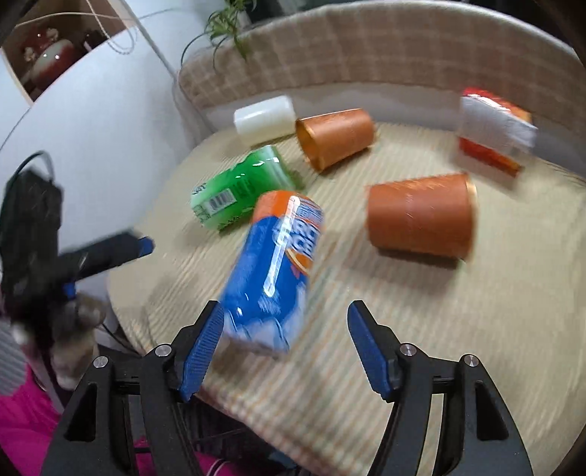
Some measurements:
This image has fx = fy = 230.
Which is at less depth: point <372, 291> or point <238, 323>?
point <238, 323>
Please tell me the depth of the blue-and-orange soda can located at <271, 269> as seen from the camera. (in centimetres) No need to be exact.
16
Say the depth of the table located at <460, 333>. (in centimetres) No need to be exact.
13
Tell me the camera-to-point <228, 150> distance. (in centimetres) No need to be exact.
42
